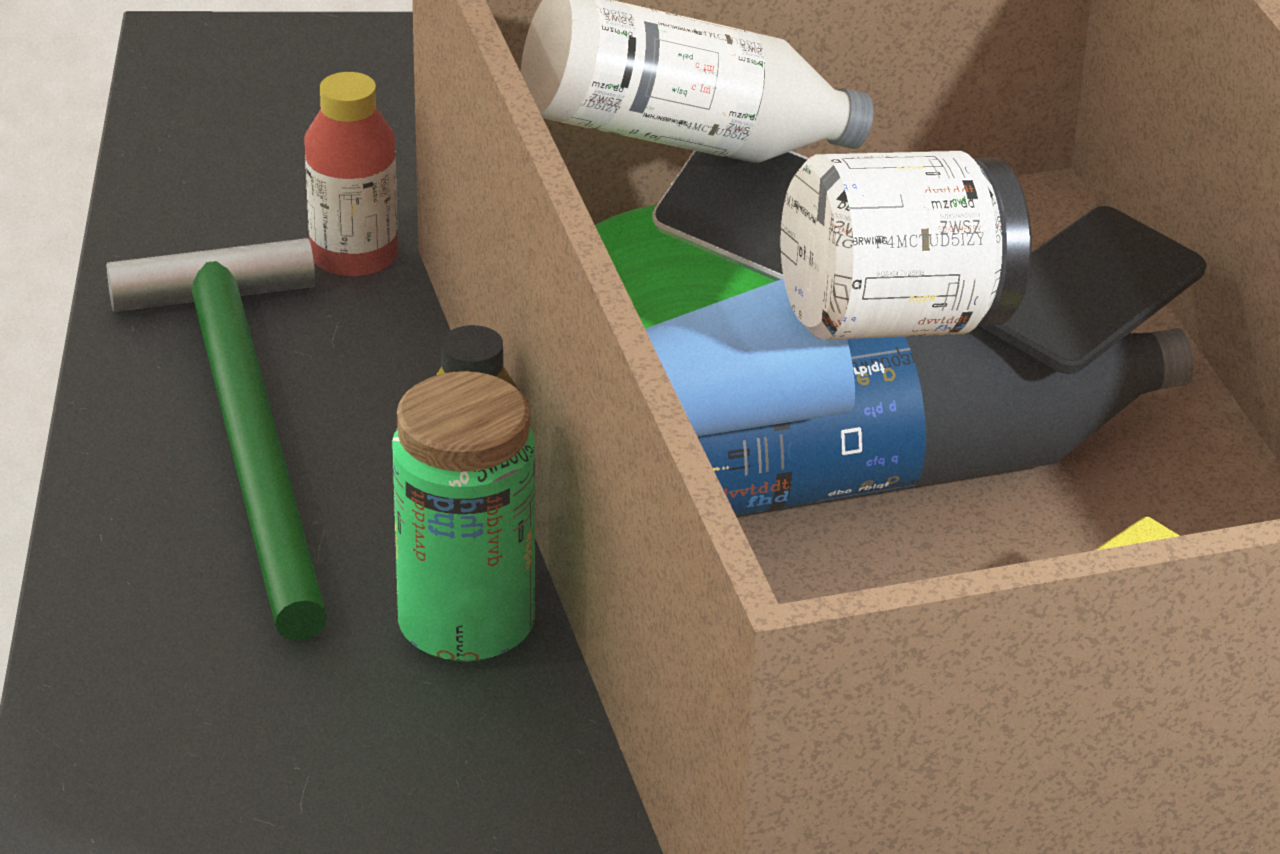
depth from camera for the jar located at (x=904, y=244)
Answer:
around 4.9 ft
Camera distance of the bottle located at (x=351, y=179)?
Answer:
around 5.9 ft
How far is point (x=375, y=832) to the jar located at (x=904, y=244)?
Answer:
around 1.2 ft
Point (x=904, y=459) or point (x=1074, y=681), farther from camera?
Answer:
point (x=904, y=459)
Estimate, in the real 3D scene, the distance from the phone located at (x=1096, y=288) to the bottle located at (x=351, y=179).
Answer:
around 1.3 ft
